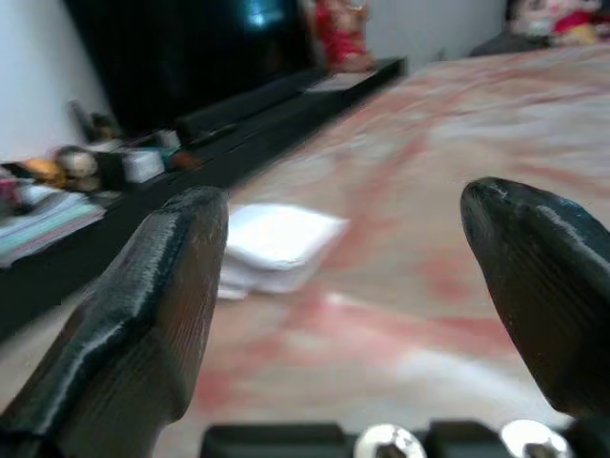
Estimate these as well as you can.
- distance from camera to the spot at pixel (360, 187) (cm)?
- About 36.8 centimetres from the camera.
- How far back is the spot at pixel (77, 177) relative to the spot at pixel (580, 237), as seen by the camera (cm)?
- I'd say 104.8 centimetres.
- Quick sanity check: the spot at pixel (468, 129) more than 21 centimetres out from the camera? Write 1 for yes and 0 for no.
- 1
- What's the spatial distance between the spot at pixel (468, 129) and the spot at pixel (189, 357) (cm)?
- They're about 44.2 centimetres apart.
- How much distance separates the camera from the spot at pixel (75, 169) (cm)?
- Close to 110.4 centimetres.
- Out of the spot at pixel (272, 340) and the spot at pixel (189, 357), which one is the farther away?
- The spot at pixel (272, 340), I'd say.
